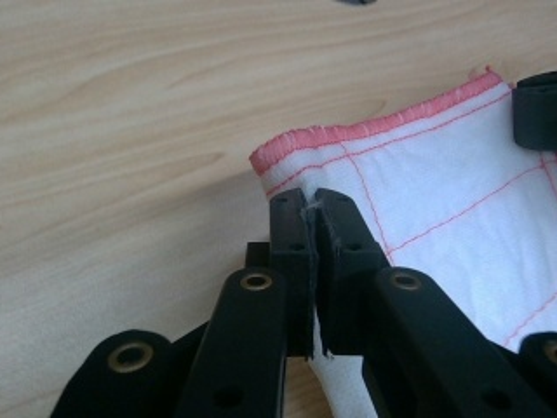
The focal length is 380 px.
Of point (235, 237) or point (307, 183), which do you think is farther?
point (235, 237)

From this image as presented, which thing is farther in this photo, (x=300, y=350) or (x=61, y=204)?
(x=61, y=204)

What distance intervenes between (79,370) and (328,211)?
0.198 ft

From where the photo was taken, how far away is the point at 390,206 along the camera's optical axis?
0.126m

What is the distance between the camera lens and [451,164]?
0.142m

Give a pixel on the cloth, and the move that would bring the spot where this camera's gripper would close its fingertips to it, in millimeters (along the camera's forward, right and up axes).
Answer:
(462, 201), offset (29, 61, 11)

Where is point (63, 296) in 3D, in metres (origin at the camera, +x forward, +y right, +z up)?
(0.131, -0.075, -0.031)

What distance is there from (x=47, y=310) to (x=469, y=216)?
0.156 metres

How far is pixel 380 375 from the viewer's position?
0.236 feet

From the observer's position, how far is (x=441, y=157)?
0.140m

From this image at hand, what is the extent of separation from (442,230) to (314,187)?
60 millimetres

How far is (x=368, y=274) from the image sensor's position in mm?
78

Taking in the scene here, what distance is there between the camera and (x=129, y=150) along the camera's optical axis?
0.164 m

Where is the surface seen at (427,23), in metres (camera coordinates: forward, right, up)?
(0.254, 0.100, 0.125)

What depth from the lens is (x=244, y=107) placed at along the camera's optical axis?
18.9cm

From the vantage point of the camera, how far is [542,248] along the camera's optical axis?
0.508 ft

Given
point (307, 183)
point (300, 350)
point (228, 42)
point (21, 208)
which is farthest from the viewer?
point (228, 42)

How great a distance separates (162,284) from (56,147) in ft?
0.253
